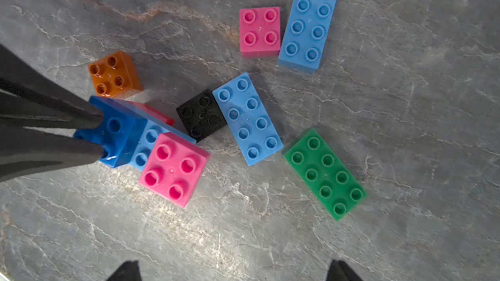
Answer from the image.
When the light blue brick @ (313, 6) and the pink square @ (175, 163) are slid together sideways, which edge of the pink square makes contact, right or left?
right

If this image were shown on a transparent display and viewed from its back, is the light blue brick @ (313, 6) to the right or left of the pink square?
left

